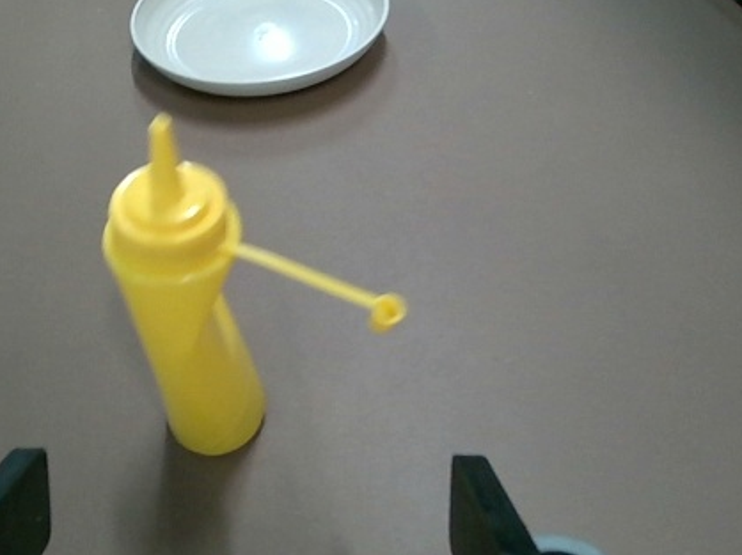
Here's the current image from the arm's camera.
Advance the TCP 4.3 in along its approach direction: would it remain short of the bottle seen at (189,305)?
nope
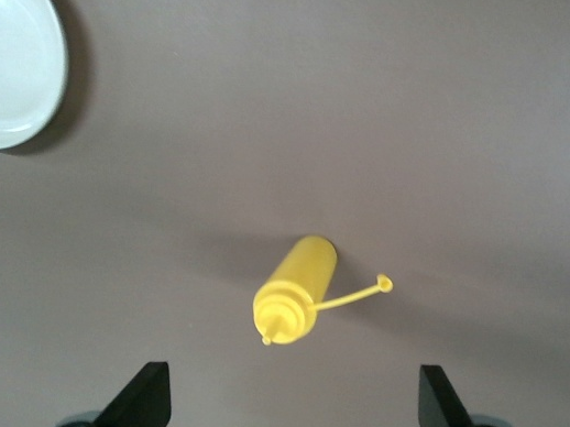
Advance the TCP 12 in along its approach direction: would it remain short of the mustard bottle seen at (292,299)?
nope
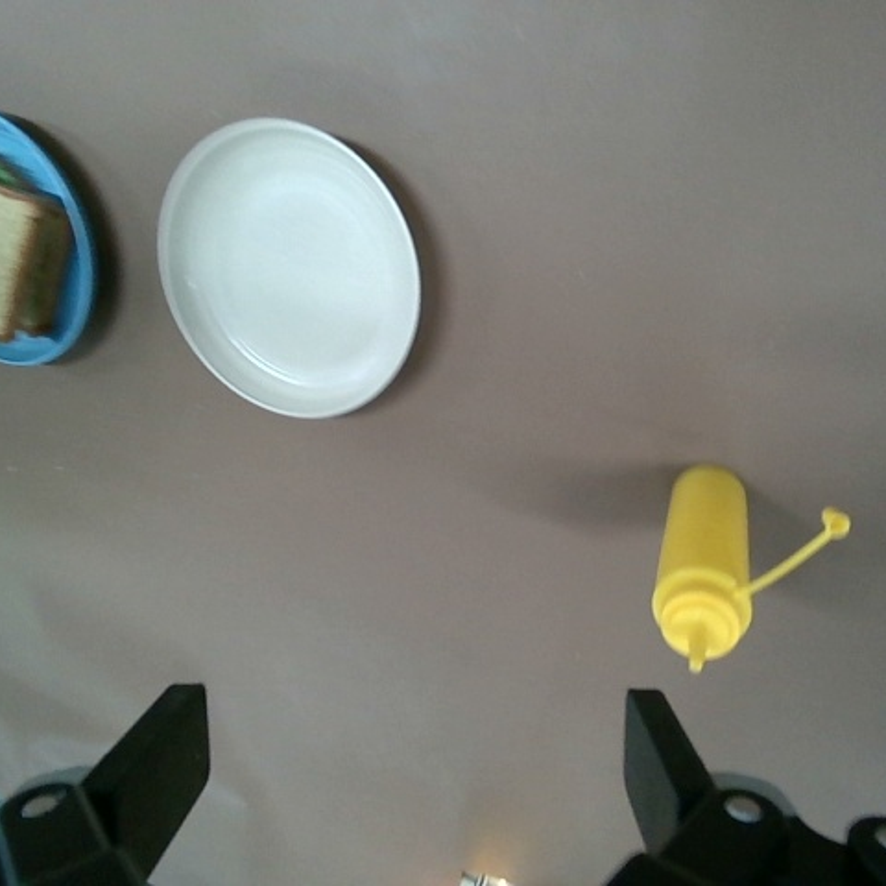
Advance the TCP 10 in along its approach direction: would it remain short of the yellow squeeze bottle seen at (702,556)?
nope
